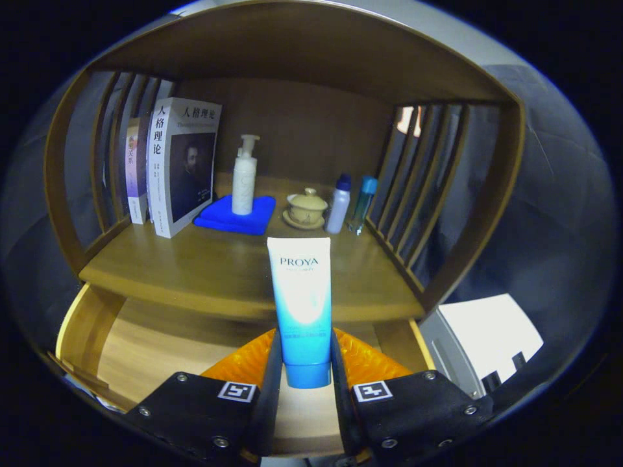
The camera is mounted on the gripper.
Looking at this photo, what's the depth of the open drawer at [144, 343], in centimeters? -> 21.1 centimeters
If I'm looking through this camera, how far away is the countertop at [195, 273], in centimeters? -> 25.3 centimeters
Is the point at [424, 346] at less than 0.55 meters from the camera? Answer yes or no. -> yes
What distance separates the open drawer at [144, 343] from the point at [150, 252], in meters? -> 0.174 meters
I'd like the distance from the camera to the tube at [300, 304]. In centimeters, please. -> 12.2 centimeters
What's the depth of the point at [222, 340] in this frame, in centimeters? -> 26.8 centimeters
